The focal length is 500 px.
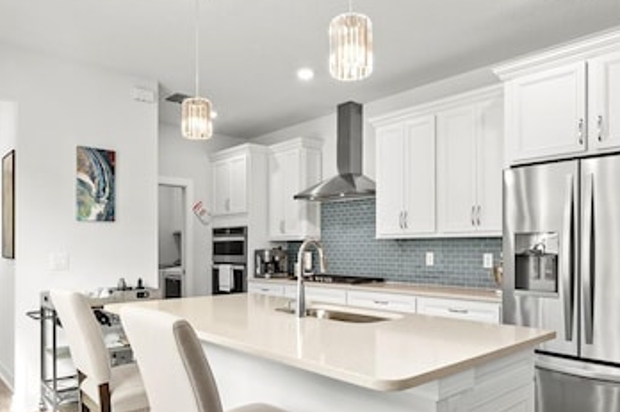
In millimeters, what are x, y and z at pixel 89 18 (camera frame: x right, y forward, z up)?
(-1412, 3286, 1182)

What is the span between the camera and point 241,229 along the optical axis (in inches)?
228

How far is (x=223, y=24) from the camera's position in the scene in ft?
11.1

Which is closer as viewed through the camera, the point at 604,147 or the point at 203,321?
the point at 203,321

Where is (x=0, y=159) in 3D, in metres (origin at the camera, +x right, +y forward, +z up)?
(-2.82, 4.53, 0.41)

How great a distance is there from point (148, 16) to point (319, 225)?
2.92m

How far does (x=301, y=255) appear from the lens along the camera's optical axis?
7.51 feet

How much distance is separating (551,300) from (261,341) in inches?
76.3

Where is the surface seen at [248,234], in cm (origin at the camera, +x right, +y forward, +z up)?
(-71, 565, -34)

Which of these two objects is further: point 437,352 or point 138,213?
point 138,213

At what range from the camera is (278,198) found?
5645mm

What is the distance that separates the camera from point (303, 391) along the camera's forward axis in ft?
5.98

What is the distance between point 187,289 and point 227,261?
0.61 metres

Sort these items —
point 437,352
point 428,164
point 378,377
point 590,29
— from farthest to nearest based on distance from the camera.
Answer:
point 428,164, point 590,29, point 437,352, point 378,377

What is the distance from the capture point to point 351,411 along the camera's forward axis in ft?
5.40

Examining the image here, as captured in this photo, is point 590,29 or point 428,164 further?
point 428,164

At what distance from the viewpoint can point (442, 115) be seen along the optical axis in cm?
411

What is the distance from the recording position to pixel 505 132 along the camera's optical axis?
3.33 m

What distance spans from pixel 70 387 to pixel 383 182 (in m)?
3.08

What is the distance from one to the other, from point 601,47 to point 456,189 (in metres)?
1.40

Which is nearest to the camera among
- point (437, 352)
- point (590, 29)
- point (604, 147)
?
point (437, 352)

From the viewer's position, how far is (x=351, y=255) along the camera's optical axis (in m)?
5.24

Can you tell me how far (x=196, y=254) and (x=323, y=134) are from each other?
2.08 m
